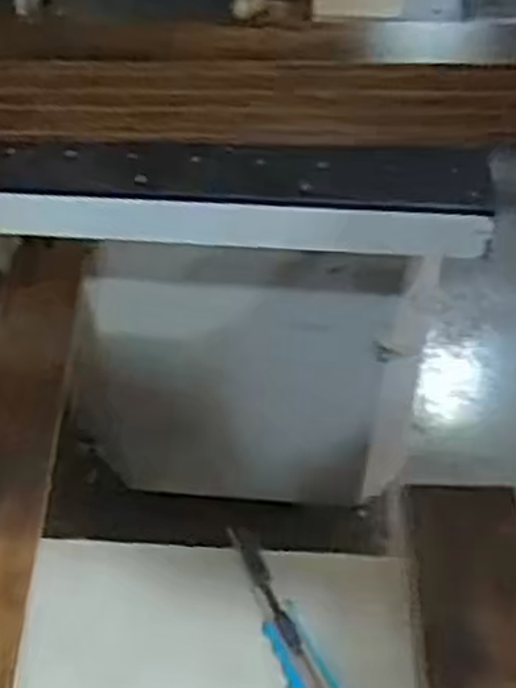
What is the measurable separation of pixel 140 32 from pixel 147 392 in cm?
68.3

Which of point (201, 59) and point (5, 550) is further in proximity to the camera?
point (201, 59)

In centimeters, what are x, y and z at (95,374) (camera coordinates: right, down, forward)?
(-26.7, 5.1, 152.0)

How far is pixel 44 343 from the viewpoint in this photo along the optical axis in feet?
4.756

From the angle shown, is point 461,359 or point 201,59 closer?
point 201,59

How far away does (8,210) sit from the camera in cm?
106.4

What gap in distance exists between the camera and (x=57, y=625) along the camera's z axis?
76.1 centimetres

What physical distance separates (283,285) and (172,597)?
646 millimetres

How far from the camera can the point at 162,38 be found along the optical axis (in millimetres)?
1034

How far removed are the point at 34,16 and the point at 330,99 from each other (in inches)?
16.10

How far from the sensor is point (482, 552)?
840mm

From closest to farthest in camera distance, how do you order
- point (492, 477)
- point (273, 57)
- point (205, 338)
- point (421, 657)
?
point (421, 657)
point (273, 57)
point (205, 338)
point (492, 477)

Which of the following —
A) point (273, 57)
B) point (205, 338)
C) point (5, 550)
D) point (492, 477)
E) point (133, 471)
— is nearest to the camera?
point (5, 550)

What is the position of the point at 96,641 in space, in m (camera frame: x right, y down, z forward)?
(-0.131, 0.240, 0.756)

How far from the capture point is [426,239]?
3.527 feet

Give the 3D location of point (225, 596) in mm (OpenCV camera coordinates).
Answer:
(-29, 217, 806)

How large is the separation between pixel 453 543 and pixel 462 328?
1.336 m

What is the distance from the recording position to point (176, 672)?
2.463 feet

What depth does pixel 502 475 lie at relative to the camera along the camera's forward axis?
1.983 metres

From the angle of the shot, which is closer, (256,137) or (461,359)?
(256,137)

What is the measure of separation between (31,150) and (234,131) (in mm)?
248

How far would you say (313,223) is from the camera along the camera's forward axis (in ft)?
3.474

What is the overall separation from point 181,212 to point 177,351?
0.461m
